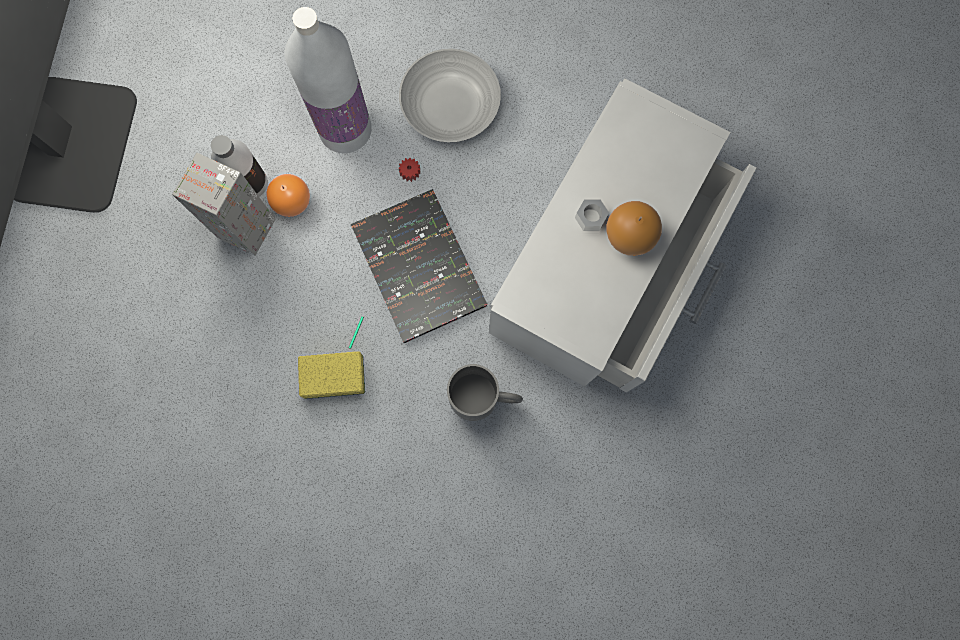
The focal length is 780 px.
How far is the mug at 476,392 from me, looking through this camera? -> About 1.19 meters.
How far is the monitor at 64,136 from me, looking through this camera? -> About 1.25 meters.
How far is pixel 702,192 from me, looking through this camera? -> About 1.24 meters.
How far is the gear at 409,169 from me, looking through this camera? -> About 1.26 meters.
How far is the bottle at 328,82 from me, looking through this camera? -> About 1.05 meters.
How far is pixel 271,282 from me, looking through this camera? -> About 1.22 meters.
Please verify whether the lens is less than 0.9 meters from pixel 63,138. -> No.
